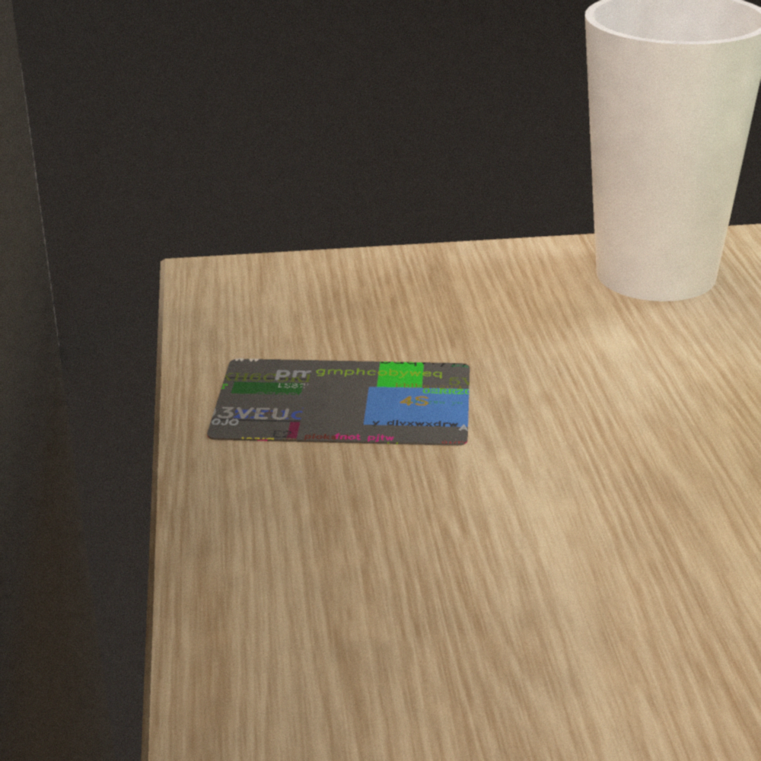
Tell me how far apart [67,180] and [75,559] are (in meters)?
2.086

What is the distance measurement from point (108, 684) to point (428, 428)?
3.538 feet

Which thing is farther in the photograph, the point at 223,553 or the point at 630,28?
the point at 630,28

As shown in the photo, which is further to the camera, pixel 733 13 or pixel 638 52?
pixel 733 13

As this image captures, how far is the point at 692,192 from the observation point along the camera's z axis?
1.806 feet

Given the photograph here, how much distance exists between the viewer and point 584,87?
3.047 m

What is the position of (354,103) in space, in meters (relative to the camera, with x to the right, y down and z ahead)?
(-0.052, -0.549, 2.982)

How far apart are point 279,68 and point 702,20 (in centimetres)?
268.6

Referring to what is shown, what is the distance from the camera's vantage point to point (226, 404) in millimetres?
512

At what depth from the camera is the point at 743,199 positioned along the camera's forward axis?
8.332ft

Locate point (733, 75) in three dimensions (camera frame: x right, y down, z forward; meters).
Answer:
(0.124, -0.107, 0.528)

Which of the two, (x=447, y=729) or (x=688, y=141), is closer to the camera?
(x=447, y=729)

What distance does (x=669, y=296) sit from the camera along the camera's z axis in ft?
1.888

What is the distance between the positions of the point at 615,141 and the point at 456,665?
0.234 metres

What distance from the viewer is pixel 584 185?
260.1 centimetres

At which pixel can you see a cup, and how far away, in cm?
(667,137), 53.7 cm

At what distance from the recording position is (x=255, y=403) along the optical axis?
51.2 cm

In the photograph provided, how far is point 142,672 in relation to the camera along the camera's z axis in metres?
1.511
